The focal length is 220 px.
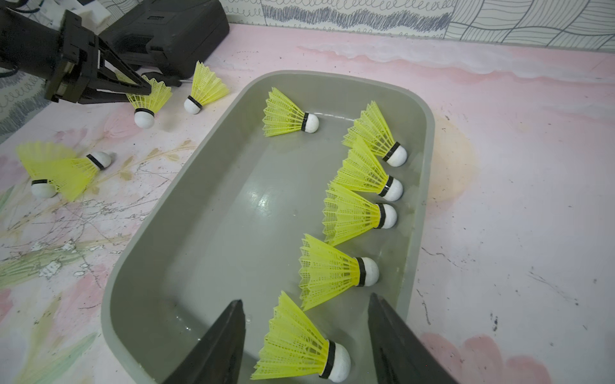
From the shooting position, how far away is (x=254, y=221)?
27.5 cm

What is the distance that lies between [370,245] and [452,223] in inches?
3.85

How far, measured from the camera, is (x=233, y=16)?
0.566m

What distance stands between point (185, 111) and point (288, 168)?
0.813 ft

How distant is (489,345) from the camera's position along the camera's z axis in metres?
0.191

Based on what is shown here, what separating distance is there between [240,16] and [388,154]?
54.9 centimetres

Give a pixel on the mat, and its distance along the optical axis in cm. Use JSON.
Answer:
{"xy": [144, 144], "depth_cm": 37.7}

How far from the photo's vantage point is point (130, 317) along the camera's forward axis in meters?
0.197

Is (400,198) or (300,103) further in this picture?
(300,103)

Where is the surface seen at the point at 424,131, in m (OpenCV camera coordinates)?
(0.133, -0.058, 0.237)

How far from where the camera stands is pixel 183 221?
25.9 centimetres

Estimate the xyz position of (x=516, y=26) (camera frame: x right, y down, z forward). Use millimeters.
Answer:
(376, -266, 379)

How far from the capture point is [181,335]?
0.219 m

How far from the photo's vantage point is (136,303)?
21.2 centimetres

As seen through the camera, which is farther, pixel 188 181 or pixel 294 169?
pixel 294 169

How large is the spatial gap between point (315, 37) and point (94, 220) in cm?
50.4

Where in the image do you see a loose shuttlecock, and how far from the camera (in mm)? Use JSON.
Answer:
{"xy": [299, 348], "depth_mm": 171}

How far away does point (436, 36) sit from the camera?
434 millimetres

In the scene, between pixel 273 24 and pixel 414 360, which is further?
pixel 273 24
